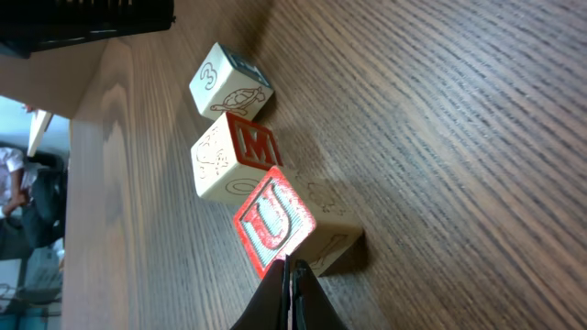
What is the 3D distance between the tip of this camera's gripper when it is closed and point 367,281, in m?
0.031

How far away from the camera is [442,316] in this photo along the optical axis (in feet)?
0.290

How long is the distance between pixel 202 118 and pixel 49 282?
2.627 m

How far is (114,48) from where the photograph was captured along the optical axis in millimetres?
430

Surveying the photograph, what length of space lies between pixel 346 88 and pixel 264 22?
0.086 m

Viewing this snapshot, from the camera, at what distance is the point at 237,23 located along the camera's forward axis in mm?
206

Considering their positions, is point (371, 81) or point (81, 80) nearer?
point (371, 81)

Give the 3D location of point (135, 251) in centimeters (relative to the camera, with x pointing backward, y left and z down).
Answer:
(-23.7, 12.5, 7.0)

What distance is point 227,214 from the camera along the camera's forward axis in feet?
0.550

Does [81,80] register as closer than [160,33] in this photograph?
No

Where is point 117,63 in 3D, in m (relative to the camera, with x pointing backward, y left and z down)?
(-0.396, 0.232, -0.135)

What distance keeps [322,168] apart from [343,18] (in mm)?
73

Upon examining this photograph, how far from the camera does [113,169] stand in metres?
0.317

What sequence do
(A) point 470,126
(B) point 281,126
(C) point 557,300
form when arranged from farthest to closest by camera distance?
(B) point 281,126
(A) point 470,126
(C) point 557,300

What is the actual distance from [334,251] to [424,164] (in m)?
0.044

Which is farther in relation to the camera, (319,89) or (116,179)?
(116,179)

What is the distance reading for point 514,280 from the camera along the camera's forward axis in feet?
0.260

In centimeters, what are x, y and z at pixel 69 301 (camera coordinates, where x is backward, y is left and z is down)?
(-32.4, 24.4, 15.1)

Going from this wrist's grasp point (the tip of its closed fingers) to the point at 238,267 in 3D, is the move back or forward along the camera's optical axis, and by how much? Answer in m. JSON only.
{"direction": "forward", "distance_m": 0.058}

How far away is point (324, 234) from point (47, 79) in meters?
0.575

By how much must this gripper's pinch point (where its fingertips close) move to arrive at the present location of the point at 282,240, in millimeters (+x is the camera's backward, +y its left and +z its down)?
(-1, 2, -10)

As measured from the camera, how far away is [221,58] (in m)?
0.150

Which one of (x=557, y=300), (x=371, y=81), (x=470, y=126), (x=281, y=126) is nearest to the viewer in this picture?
(x=557, y=300)

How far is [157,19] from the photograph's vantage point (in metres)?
0.158

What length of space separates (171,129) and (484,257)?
225 mm

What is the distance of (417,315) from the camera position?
93 mm

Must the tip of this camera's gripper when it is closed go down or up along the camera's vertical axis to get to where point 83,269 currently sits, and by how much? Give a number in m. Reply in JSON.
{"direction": "down", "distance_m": 0.079}
